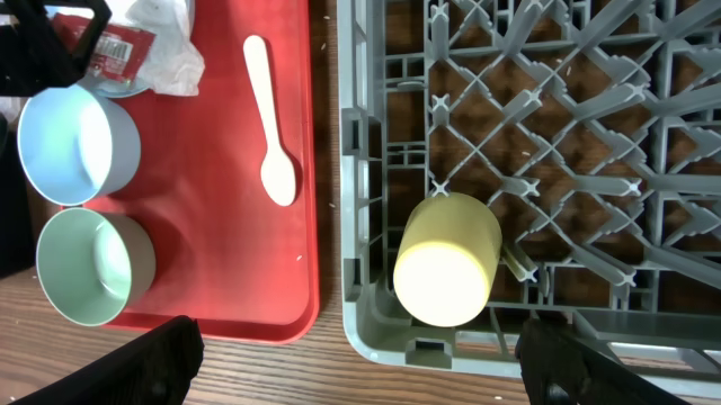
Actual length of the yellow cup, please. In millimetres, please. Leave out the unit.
84
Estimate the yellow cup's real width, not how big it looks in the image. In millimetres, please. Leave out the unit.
55
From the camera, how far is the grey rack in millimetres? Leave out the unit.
245
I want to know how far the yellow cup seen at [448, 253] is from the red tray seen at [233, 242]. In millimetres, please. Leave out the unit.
241
